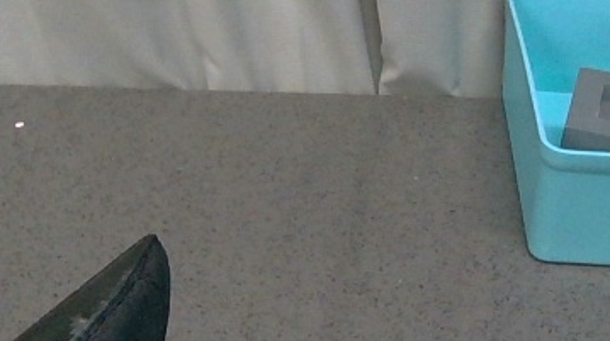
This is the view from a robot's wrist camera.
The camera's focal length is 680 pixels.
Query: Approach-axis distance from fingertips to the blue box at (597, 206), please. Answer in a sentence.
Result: Along the tool axis, the blue box at (597, 206) sits beyond the tool tip by 265 millimetres.
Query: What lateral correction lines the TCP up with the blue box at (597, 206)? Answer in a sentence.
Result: The lateral shift required before the jaws line up with the blue box at (597, 206) is 127 millimetres right.
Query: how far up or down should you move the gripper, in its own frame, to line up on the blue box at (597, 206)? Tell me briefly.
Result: Shift 189 millimetres down.
